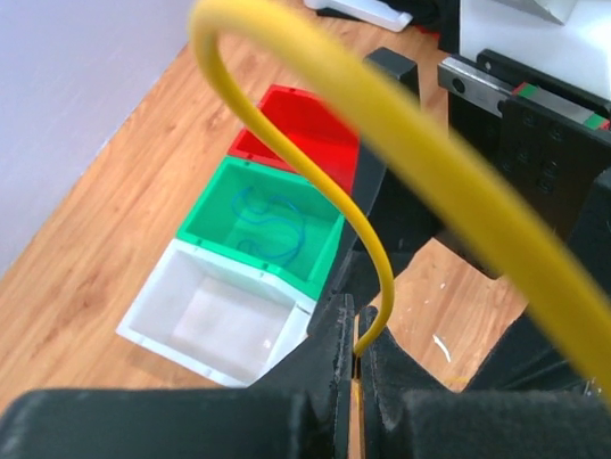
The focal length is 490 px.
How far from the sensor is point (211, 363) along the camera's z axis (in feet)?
1.895

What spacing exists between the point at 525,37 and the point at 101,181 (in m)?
0.726

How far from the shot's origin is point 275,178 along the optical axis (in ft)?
1.931

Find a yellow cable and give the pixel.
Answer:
(505, 238)

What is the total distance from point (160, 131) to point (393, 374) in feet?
2.492

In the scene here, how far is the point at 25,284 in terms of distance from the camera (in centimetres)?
71.1

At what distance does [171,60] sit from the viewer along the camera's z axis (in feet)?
2.825

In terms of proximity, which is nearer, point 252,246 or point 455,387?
point 455,387

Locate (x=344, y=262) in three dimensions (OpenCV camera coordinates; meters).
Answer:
(0.016, 0.013, 0.198)

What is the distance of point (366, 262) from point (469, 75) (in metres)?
0.082

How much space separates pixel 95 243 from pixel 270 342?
308 mm

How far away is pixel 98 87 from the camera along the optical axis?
764 mm

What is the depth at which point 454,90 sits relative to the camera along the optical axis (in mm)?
170

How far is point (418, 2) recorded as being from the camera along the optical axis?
2.285 ft

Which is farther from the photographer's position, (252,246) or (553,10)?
(252,246)

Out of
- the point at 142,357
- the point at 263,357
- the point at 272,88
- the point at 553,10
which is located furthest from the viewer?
the point at 272,88

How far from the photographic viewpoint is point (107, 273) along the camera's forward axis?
68.3 cm

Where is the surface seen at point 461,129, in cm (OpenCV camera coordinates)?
(6.0, -3.9, 18.6)
